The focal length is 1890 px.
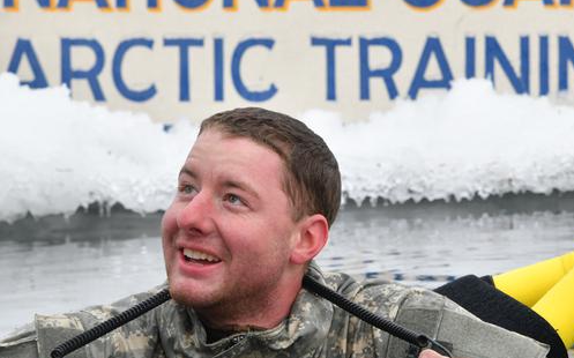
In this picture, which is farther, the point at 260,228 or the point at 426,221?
the point at 426,221

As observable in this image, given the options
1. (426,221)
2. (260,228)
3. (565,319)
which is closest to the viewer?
(260,228)

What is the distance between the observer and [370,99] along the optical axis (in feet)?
30.3

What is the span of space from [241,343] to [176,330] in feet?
0.52

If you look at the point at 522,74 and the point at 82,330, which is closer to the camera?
the point at 82,330

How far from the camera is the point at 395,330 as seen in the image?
12.6ft

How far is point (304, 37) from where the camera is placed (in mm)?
9311

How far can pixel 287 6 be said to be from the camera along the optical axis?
9332 millimetres

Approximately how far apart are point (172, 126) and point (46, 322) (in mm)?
5338

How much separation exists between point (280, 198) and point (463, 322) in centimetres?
48

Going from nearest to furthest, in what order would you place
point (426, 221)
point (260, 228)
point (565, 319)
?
point (260, 228), point (565, 319), point (426, 221)

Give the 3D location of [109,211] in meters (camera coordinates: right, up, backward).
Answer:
(-0.79, -0.15, -8.43)

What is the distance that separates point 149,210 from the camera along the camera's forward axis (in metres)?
8.40

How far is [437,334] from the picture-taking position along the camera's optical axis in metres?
3.97

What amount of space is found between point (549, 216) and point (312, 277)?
416 centimetres

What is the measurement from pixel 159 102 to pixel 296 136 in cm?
533

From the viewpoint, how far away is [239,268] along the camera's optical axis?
12.5 ft

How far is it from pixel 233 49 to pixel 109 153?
3.00 feet

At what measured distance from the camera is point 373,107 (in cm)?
924

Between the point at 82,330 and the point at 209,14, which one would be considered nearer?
the point at 82,330

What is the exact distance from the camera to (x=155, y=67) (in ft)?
30.5

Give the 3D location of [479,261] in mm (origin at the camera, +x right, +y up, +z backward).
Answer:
(684, -293, -6682)

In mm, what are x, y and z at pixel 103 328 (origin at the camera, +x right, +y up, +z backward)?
(-368, -300, -3806)
